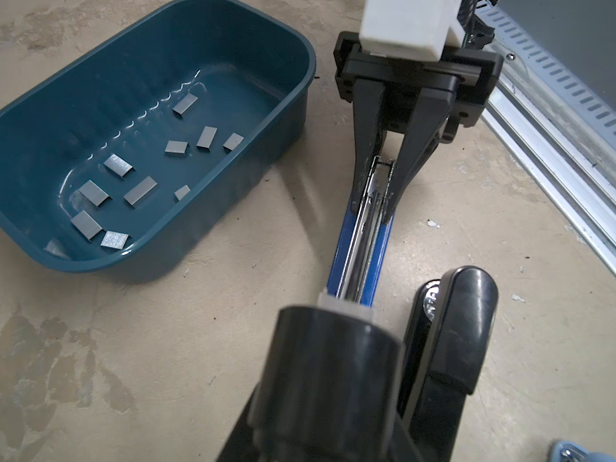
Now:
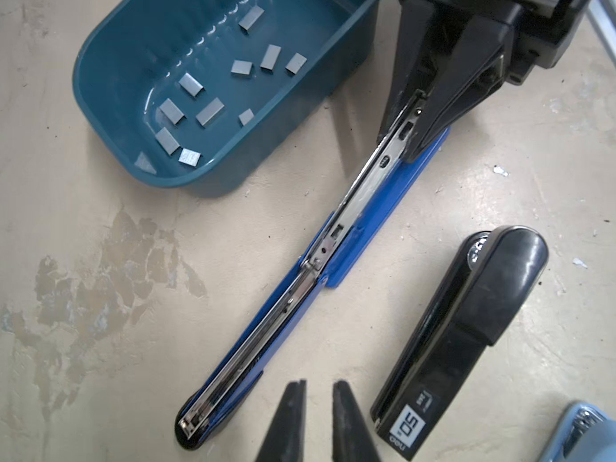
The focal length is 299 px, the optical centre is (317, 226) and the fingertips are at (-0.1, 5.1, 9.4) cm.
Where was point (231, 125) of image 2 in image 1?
[165, 202]
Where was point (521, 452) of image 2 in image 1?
out of view
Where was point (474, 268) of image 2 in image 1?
[436, 314]
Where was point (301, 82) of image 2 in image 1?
[240, 157]
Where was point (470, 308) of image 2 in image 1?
[442, 356]
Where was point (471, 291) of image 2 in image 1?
[440, 336]
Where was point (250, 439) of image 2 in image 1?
out of view
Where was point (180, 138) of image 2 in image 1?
[103, 220]
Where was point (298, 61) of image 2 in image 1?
[235, 140]
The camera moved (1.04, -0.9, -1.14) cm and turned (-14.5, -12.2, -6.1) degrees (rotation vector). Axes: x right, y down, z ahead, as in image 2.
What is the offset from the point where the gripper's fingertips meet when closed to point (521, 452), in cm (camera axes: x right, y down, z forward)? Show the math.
Same point in image 1: out of view, so can't triangulate
Estimated depth ≈ 19.5 cm
Right of the camera ≈ 13.4 cm
Down from the camera ≈ 13.8 cm
From the fingertips = (right, down, depth) - fingertips = (13.4, 13.8, 19.5) - (-0.1, 5.1, 9.4) = (13.5, 8.7, 10.1) cm
Is that point where the fingertips would close? no
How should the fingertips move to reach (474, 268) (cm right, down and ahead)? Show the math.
Same point in image 1: (436, 314)
Lens distortion: small
With the camera's turn undone = (436, 314) rotated by (14.5, 12.2, 6.1) degrees = (503, 257)
Parallax in x = 503 - 474 = 29 px
Pixels from centre = 503 - 317 = 186 px
Depth = (focal length × move right - pixels from centre × move ahead) / parallax = (299 × 1.04 - 186 × (-1.14)) / 29 = (310.96 - (-212.04)) / 29 = 523 / 29 = 18.0 cm
Right of the camera = (x - centre x) × depth / focal length = (474 - 317) × 18.0 / 299 = 9.5 cm
Down from the camera = (y - centre y) × depth / focal length = (268 - 226) × 18.0 / 299 = 2.5 cm
From the fingertips = (right, down, depth) - fingertips = (9.5, 2.5, 18.0) - (-0.1, 5.1, 9.4) = (9.6, -2.6, 8.6) cm
Is that point where the fingertips would close? no
